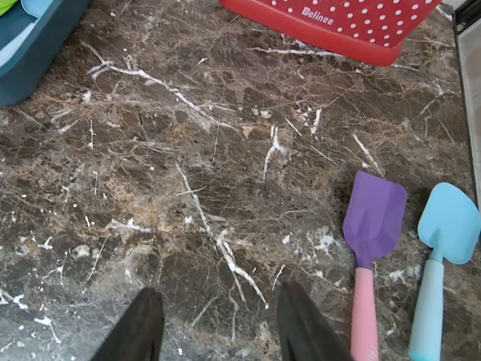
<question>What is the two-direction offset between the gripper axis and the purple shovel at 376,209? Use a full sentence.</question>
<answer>Move the gripper 17.9 centimetres to the right and 12.5 centimetres down.</answer>
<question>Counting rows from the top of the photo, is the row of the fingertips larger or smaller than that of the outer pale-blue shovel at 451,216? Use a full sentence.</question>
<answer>The row number is larger for the fingertips.</answer>
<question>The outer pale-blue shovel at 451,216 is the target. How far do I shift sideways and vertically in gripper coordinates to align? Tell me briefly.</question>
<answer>Move 28.0 centimetres to the right and 14.3 centimetres down.</answer>
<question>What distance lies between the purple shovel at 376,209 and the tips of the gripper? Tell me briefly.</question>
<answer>Something like 29.4 centimetres.</answer>
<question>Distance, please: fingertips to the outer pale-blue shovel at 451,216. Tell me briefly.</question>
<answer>The gap is 37.6 centimetres.</answer>
